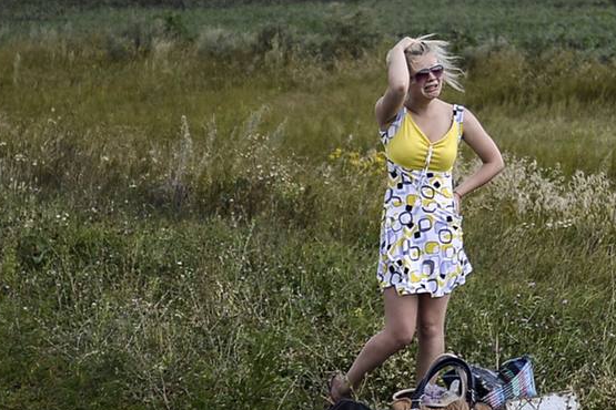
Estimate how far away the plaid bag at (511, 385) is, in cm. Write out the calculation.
Edge pixels: (480, 399), (535, 382)
Actual size ≈ 26.2 cm
Size in pixels = √((535 − 480)² + (399 − 382)²) = 58 px
Focal length ≈ 1330 px
Depth = focal length × actual size / size in pixels = 1330 × 26.2 / 58 = 600.8 cm
